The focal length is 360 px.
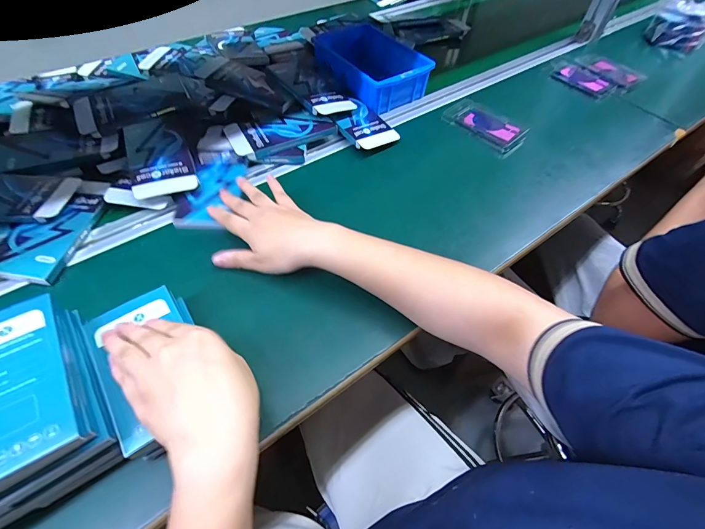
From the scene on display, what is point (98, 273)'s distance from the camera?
40.6cm

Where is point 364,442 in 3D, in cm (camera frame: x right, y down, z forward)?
(1.8, 26.4, 52.7)

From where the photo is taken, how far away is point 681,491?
17.0 centimetres

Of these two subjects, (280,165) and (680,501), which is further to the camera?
(280,165)

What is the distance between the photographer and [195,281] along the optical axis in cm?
39.9

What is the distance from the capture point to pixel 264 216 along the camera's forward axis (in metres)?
0.39

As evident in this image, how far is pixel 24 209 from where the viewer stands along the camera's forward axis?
16.44 inches

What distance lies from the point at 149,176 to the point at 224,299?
0.658 ft

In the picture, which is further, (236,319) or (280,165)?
(280,165)

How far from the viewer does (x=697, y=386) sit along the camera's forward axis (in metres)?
0.20

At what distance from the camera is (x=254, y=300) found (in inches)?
15.06

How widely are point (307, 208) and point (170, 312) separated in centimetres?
21.4

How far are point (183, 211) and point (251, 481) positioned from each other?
13.00 inches

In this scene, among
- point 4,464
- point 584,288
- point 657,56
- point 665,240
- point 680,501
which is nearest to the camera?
point 680,501

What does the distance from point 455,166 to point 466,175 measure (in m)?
0.02

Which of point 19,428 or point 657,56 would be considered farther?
point 657,56

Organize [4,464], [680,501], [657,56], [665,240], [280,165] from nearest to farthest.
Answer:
1. [680,501]
2. [4,464]
3. [665,240]
4. [280,165]
5. [657,56]

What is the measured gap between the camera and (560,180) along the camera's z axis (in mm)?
526

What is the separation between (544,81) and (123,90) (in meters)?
0.77

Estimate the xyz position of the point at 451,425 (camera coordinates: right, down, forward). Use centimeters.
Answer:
(27.4, 44.4, 98.0)

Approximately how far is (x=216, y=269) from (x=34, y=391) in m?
0.19

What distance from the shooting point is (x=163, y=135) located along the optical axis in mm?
492

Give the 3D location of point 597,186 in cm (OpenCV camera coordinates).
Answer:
(35.8, -11.4, 51.9)
